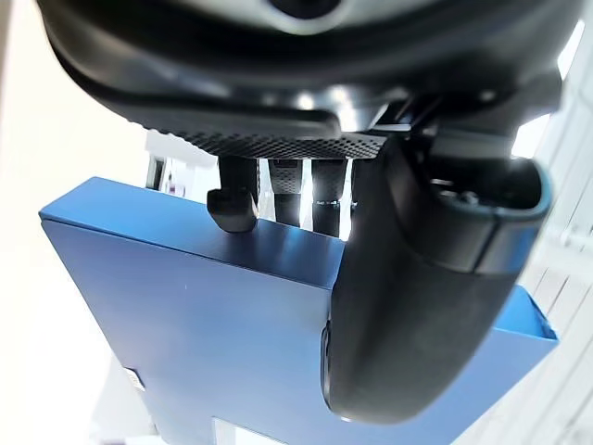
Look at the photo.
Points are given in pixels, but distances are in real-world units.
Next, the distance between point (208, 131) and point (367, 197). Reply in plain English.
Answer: About 0.039 m apart.
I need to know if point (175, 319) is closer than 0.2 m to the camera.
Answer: yes
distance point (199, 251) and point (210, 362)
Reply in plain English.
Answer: Estimated: 0.097 m.
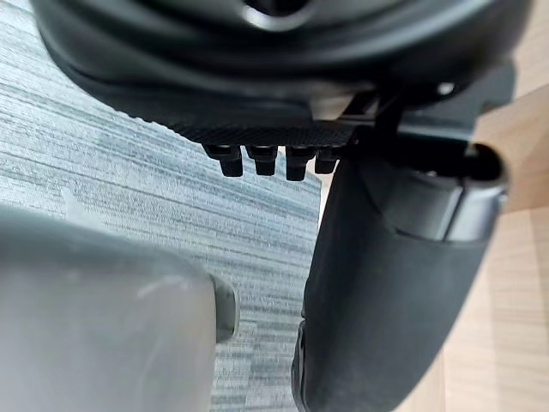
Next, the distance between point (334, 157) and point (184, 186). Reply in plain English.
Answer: About 0.430 m apart.
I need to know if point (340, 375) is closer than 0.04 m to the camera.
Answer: no
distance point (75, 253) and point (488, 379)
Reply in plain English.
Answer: Estimated: 0.670 m.
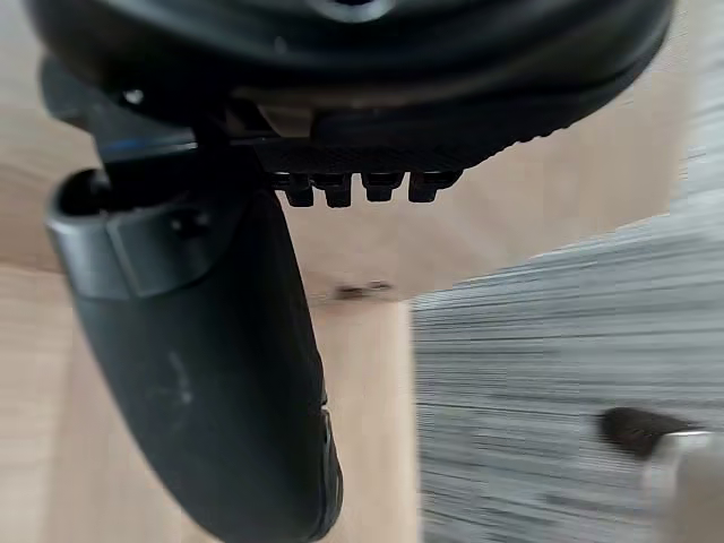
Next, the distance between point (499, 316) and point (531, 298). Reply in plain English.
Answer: About 0.066 m apart.
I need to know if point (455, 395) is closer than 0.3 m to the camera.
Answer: no
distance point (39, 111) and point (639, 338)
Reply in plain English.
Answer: Estimated: 0.727 m.
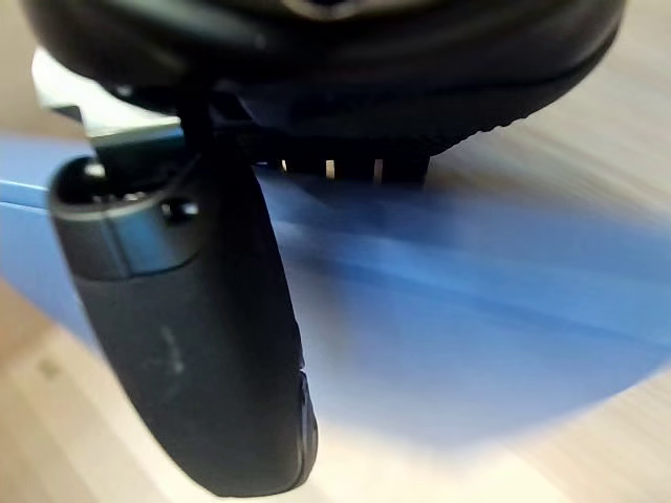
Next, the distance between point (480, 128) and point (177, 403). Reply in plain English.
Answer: About 0.078 m apart.
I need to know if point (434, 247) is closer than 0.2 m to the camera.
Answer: yes
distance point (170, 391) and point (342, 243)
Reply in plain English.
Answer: Estimated: 0.051 m.
